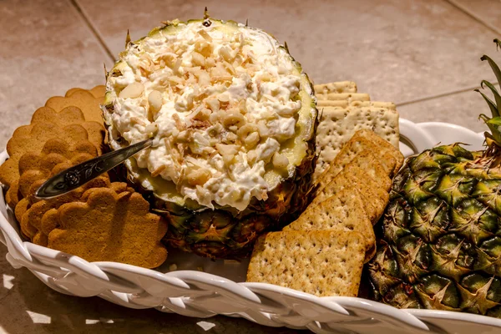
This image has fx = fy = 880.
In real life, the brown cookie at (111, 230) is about 62 mm long.
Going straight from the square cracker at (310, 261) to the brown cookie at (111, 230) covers 113 mm.
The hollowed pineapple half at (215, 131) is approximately 129 mm in width.
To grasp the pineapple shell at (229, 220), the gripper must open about 120 mm.
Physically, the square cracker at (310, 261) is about 62 mm in length.
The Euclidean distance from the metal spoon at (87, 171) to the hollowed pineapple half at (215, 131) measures 73 mm.
